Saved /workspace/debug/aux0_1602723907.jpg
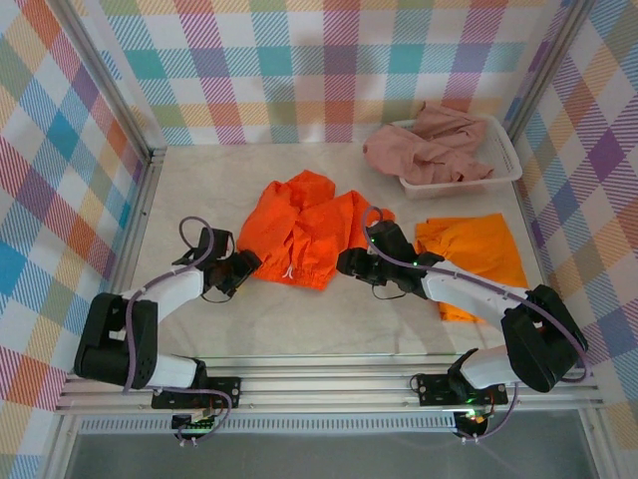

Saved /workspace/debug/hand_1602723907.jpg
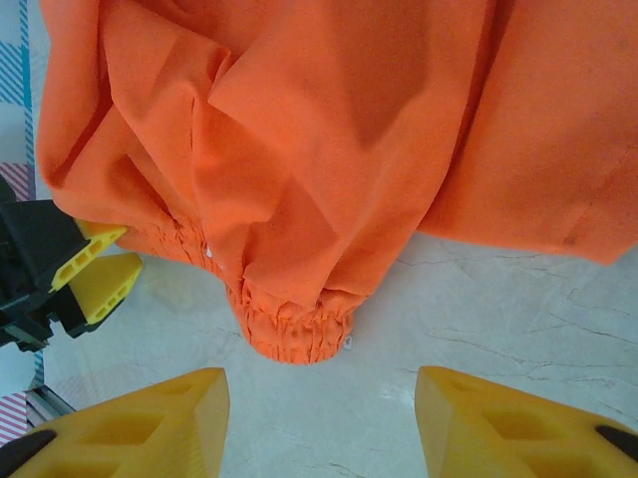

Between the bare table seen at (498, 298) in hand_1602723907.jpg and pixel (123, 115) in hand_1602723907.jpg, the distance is 0.174 m.
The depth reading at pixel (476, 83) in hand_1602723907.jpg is 0.133 m.
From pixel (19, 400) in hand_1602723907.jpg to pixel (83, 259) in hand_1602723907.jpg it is 0.512 m.
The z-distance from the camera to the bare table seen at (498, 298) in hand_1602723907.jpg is 0.153 m.
